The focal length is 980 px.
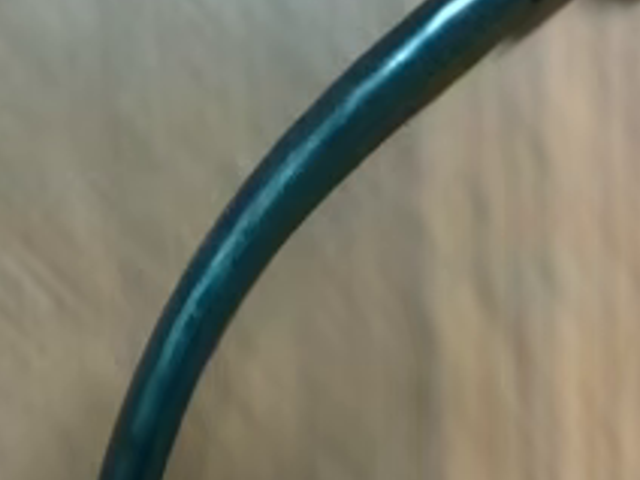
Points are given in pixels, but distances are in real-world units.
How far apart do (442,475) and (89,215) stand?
4.2 cm

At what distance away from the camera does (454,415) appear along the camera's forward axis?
0.321 feet

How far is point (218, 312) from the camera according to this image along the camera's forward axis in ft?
0.29

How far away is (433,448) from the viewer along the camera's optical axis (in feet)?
0.32

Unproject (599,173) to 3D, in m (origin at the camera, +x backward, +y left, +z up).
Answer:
(-0.099, -0.025, 0.006)

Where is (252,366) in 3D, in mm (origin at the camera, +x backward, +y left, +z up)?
(-93, 7, -12)

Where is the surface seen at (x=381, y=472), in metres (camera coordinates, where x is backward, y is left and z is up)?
(-0.097, -0.006, -0.023)

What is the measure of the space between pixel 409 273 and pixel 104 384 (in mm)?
31

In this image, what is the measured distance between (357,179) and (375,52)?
0.037 ft

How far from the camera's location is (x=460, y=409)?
9.8cm

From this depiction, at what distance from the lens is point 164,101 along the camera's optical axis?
0.295ft

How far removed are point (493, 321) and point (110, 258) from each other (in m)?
0.04

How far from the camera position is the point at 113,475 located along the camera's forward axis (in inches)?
3.45

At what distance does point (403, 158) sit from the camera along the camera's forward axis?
9.5 cm

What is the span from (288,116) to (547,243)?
0.090 feet

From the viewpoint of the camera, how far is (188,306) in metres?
0.09

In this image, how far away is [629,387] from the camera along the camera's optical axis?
10.1 centimetres
